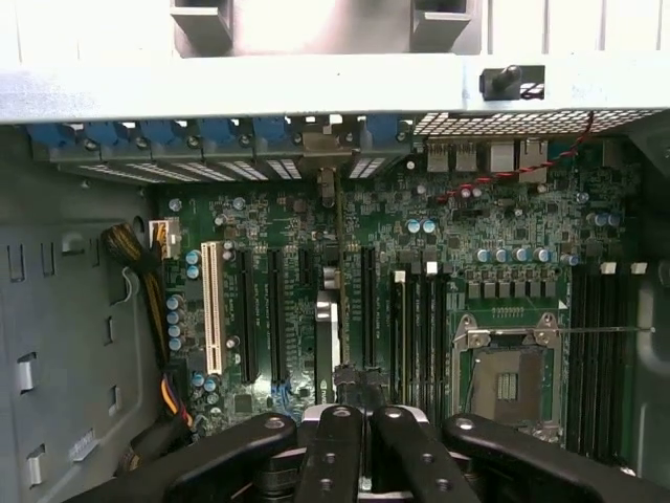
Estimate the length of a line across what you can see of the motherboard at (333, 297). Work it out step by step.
Actual span ≈ 27.5 cm
Endpoints: (168, 301), (578, 292)
Span in the image = √((578 − 168)² + (301 − 292)²) = 410 px
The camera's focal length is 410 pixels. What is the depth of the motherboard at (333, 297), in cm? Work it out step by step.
Distance = focal length × actual span ÷ span in the image = 410 × 27.5 ÷ 410 = 27.5 cm
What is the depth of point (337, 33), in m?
0.278
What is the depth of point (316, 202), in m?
0.272
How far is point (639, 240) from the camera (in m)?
0.278
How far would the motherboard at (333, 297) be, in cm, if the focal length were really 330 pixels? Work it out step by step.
Distance = focal length × actual span ÷ span in the image = 330 × 27.5 ÷ 410 = 22.1 cm
